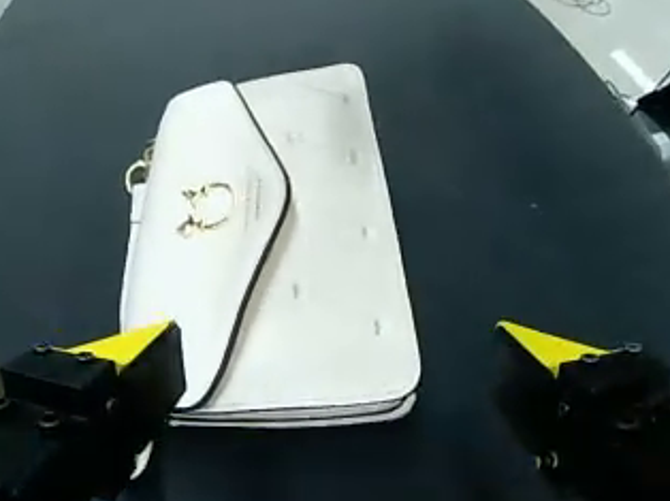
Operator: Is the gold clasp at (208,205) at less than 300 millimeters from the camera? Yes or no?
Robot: yes
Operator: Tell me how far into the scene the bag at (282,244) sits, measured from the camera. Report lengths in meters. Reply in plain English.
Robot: In this image, the depth of the bag at (282,244) is roughly 0.204 meters.
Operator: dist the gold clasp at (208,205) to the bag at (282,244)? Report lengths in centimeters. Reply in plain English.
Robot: A string stretched from the gold clasp at (208,205) to the bag at (282,244) would measure 4.6 centimeters.
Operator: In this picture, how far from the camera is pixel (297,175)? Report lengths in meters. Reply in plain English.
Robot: Seen from the camera, pixel (297,175) lies at a depth of 0.223 meters.
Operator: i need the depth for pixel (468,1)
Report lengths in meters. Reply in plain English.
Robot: The camera is separated from pixel (468,1) by 0.405 meters.
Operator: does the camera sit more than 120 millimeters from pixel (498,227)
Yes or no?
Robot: yes
